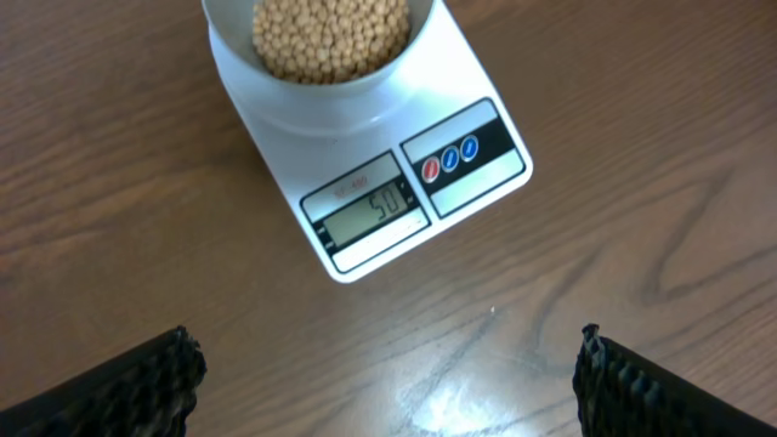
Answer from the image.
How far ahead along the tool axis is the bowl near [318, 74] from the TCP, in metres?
0.161 m
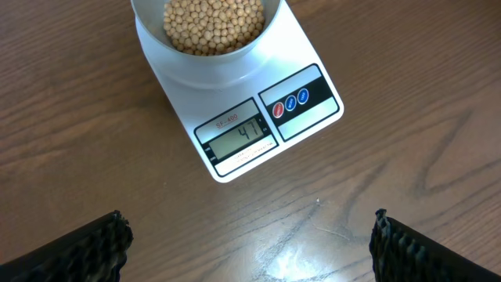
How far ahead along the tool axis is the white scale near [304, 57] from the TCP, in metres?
0.195 m
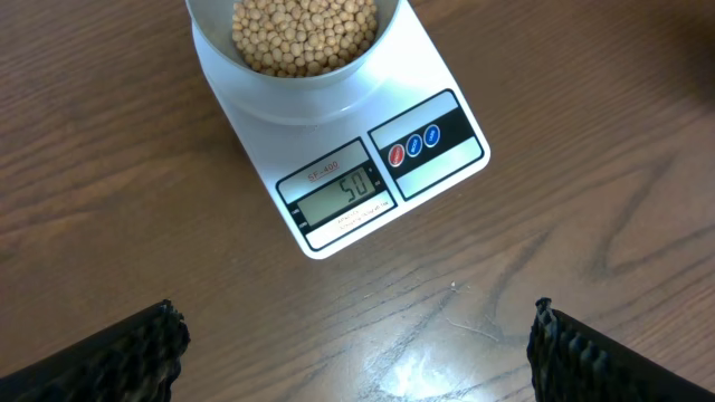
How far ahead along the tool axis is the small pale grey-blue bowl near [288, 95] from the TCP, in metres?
0.155 m
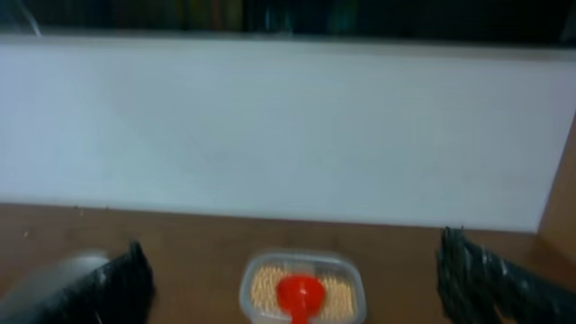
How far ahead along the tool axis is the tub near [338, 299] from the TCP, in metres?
0.207 m
